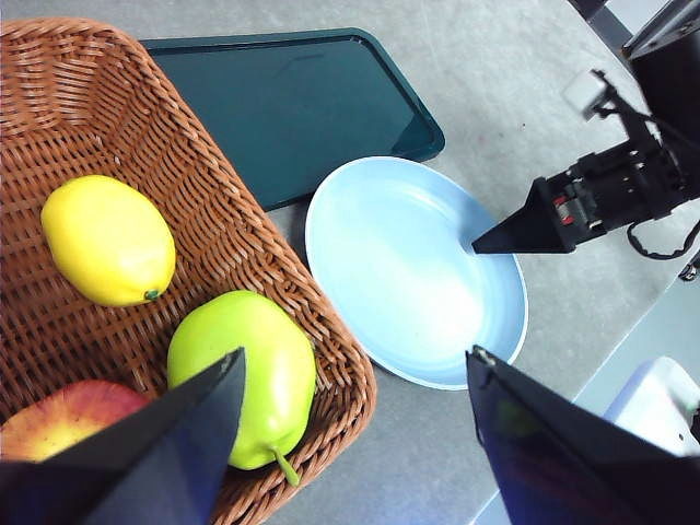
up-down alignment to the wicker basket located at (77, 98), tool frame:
up 6 cm
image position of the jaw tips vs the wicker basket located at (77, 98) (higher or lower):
lower
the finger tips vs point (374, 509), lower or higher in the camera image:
higher
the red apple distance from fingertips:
13 cm
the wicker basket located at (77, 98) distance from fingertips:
29 cm
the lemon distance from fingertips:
17 cm
